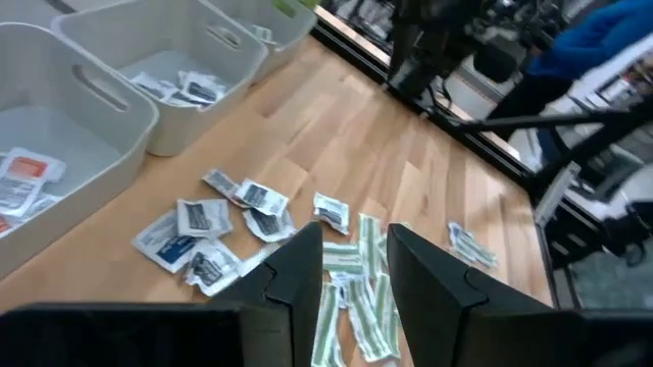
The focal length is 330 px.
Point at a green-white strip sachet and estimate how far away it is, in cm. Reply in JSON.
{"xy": [341, 255], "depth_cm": 38.1}
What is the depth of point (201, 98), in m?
0.42
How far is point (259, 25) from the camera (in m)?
0.60
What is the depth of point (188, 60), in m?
0.46
